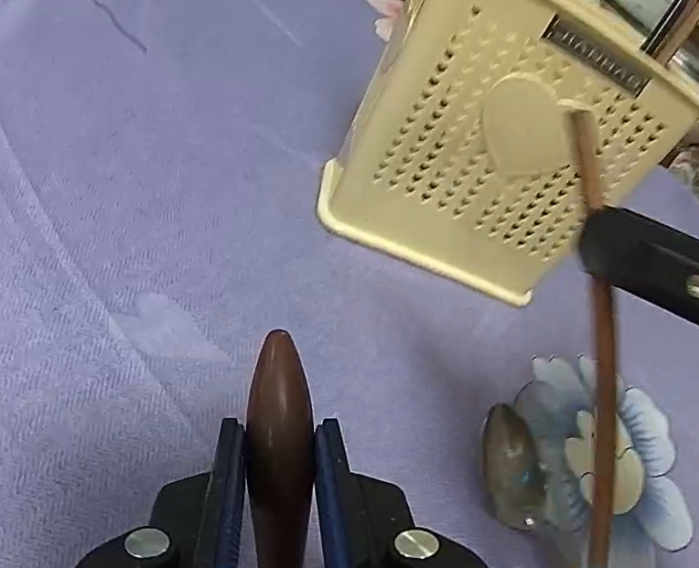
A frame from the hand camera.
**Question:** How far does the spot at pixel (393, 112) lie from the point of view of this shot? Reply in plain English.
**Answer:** The spot at pixel (393, 112) has a depth from the camera of 23.5 cm.

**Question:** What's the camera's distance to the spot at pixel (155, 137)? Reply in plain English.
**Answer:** The camera sees the spot at pixel (155, 137) at a depth of 27.3 cm.

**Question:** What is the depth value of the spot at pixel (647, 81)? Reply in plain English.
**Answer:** From the lens, the spot at pixel (647, 81) is about 20.6 cm away.

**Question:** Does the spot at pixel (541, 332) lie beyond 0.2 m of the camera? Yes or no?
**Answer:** Yes.

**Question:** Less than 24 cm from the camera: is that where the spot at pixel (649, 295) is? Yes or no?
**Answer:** Yes.

